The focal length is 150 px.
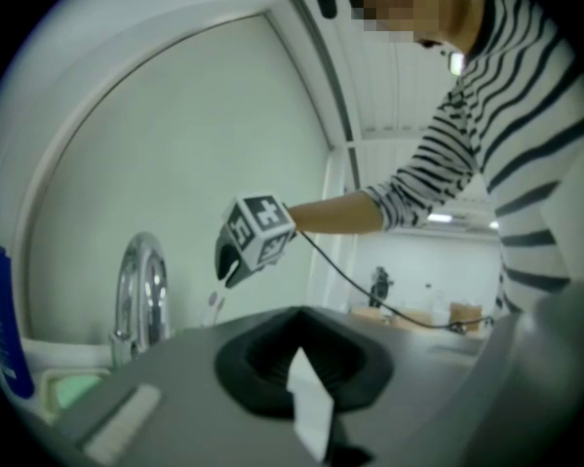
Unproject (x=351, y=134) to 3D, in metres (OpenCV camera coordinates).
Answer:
(0.767, -1.306, 1.628)

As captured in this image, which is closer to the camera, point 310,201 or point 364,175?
point 310,201

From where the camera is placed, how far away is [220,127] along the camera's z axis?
428mm

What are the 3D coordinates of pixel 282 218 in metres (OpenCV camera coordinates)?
(-0.013, -0.020, 0.200)

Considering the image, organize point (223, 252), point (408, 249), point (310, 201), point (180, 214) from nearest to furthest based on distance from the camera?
point (223, 252) → point (180, 214) → point (310, 201) → point (408, 249)

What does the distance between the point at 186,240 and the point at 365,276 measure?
433.6 centimetres

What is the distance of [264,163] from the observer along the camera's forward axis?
665 mm

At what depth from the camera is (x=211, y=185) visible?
1.436 feet

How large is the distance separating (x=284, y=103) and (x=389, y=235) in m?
4.364

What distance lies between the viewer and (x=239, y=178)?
540 mm

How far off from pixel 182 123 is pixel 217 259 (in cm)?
41.6

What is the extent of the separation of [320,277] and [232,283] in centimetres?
114.3

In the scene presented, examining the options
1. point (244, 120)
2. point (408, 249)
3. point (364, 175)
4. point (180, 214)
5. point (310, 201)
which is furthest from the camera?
point (408, 249)

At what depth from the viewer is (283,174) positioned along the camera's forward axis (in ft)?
2.690

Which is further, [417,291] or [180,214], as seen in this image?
[417,291]

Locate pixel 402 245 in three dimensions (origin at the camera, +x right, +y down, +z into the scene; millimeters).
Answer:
(3167, 333, 3621)

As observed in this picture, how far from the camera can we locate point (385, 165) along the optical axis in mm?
2020

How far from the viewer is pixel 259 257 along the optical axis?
184mm

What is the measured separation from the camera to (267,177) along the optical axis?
695 mm

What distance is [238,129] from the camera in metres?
0.498

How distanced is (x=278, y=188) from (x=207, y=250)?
500 millimetres

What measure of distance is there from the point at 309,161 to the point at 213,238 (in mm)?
1001

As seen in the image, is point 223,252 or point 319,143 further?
point 319,143
